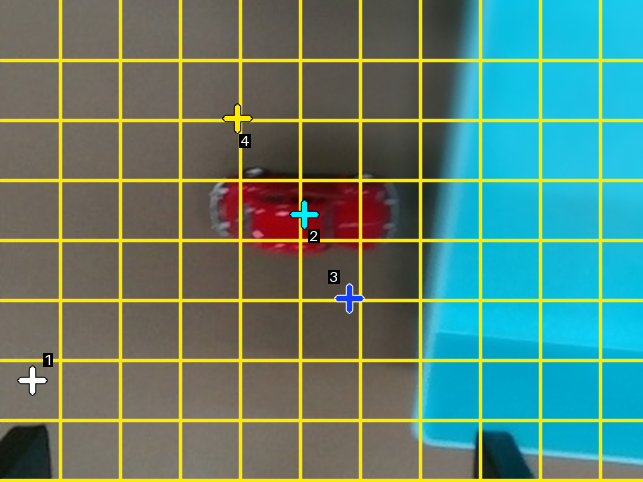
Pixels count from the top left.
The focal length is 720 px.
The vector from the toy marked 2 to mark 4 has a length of 0.075 meters.
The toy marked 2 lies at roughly 0.423 meters from the camera.
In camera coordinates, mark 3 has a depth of 0.492 meters.
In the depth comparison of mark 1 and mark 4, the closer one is mark 4.
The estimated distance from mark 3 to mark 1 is 0.248 meters.
